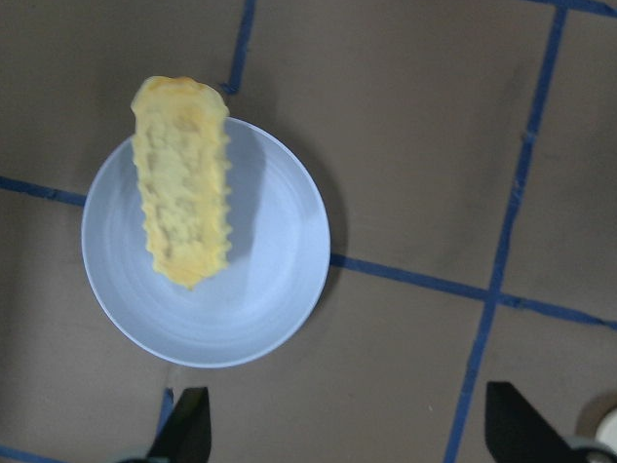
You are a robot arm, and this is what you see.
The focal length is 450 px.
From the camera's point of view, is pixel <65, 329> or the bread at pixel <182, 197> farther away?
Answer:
pixel <65, 329>
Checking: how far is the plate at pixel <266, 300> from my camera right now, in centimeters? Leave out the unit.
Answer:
37.8
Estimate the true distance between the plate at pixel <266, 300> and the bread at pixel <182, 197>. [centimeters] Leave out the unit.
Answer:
11.2
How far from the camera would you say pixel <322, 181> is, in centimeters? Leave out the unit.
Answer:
37.2
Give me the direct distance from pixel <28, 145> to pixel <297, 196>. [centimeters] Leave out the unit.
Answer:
23.4
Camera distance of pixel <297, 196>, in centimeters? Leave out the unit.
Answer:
36.7
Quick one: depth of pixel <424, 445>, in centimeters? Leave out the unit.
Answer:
38.0
